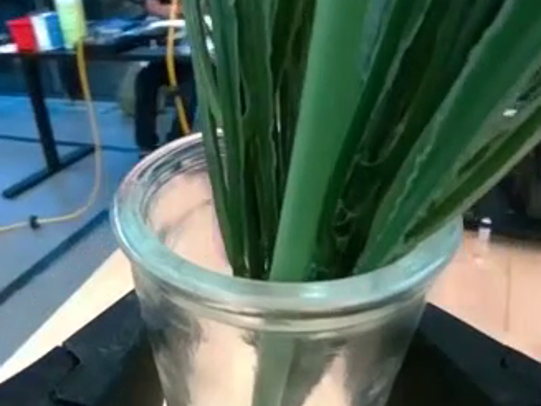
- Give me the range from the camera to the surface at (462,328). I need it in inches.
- Approximately 3.3 in.
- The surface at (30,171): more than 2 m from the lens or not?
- Yep.
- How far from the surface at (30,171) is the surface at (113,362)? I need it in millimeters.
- Approximately 3294 mm.
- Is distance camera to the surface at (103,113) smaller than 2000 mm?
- Nope.
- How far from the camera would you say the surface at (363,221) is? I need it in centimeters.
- Approximately 6.4 cm.
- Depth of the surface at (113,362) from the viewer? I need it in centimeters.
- Approximately 6.8 cm.
